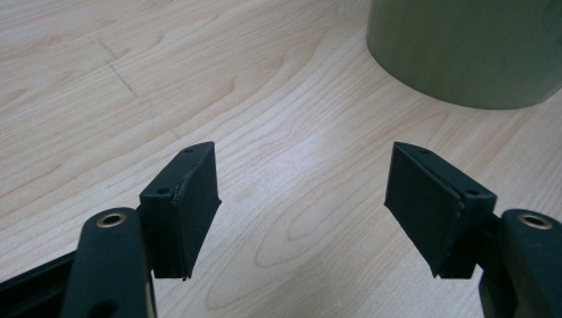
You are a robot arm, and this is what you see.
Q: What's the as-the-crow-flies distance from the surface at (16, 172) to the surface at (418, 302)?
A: I get 241 millimeters.
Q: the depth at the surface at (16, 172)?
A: Roughly 177 millimeters.
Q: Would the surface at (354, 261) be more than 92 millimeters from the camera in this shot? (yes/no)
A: yes
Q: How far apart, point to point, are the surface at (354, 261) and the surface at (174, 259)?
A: I get 102 millimeters.
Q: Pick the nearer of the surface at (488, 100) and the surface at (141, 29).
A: Closer: the surface at (488, 100)
